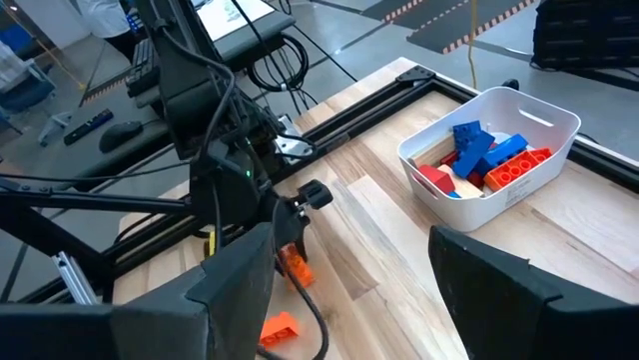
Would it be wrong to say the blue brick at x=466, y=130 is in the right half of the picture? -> no
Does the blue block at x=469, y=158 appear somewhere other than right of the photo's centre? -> no
